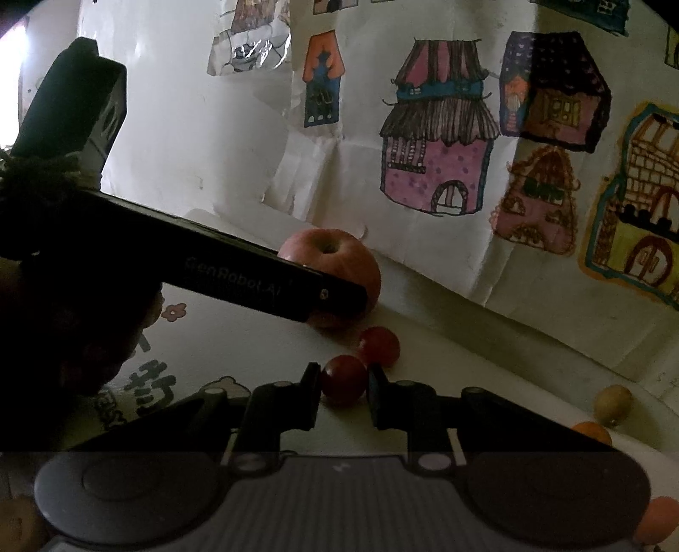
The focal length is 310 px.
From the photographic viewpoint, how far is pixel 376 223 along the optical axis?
0.697 feet

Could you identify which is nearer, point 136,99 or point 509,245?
point 509,245

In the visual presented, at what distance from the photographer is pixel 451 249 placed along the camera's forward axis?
0.181 metres

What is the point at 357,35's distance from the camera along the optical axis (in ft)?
0.524

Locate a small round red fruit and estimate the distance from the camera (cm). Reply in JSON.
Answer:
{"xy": [345, 378], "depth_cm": 13.0}

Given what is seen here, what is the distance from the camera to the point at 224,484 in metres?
0.046

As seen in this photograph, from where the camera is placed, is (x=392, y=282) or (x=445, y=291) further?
(x=392, y=282)

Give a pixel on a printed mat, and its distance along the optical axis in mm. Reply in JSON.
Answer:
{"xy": [148, 382], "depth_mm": 158}

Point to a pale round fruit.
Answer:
(613, 403)

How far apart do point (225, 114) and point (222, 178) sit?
0.082 metres

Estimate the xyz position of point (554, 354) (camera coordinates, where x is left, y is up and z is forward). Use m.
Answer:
(-0.131, -0.039, 0.160)

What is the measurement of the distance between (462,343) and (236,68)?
330 mm

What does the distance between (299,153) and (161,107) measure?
37.8 cm

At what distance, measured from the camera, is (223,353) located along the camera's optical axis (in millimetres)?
184

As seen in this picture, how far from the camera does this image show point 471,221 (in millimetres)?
166

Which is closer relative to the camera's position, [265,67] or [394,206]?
[394,206]

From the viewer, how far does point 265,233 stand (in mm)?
313

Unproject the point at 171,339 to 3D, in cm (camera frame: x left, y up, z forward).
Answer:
(11.7, -3.2, 19.0)

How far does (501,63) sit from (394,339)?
167mm

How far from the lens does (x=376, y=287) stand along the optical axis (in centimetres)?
18.9
